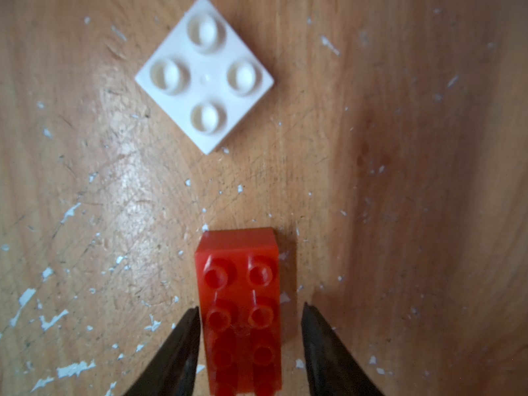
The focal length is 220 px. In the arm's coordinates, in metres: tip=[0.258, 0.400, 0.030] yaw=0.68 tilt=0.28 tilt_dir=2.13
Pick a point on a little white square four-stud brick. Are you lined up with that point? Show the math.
Little white square four-stud brick: at (205, 75)
Where the gripper would land: (252, 319)
Offset right in the picture ≈ -0.016 m
Offset up in the picture ≈ 0.089 m
Picture right, in the arm's axes = (cos(yaw), sin(yaw)) = (cos(0.68), sin(0.68)) = (0.778, 0.629)
Picture up, in the arm's axes = (-sin(yaw), cos(yaw)) = (-0.629, 0.778)
Move = offset right · picture right + offset up · picture up = -0.016 · (0.778, 0.629) + 0.089 · (-0.629, 0.778) = (-0.068, 0.059) m
Goal = tip + move = (0.258, 0.400) + (-0.068, 0.059) = (0.190, 0.459) m
Length of the move = √((-0.068)² + 0.059²) = 0.090 m
Lined up (within 0.02 m)? 0.090 ≥ 0.02, so no
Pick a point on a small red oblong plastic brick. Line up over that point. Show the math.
Small red oblong plastic brick: at (238, 271)
Where the gripper would land: (252, 319)
Offset right in the picture ≈ -0.005 m
Offset up in the picture ≈ 0.025 m
Picture right, in the arm's axes = (cos(yaw), sin(yaw)) = (cos(0.68), sin(0.68)) = (0.778, 0.629)
Picture up, in the arm's axes = (-sin(yaw), cos(yaw)) = (-0.629, 0.778)
Move = offset right · picture right + offset up · picture up = -0.005 · (0.778, 0.629) + 0.025 · (-0.629, 0.778) = (-0.020, 0.016) m
Goal = tip + move = (0.258, 0.400) + (-0.020, 0.016) = (0.238, 0.416) m
Length of the move = √((-0.020)² + 0.016²) = 0.026 m
Lined up before the move (within 0.02 m)? 0.026 ≥ 0.02, so no
